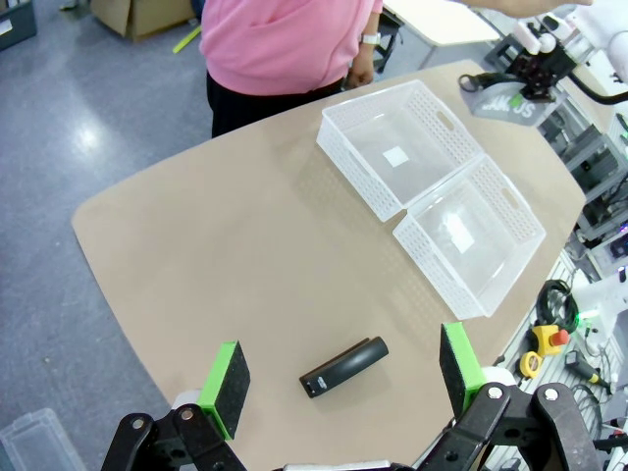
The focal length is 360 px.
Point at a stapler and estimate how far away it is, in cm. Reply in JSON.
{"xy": [343, 366], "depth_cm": 43.8}
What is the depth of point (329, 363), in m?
0.450
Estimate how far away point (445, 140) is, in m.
0.712
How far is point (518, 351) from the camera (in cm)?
75.3
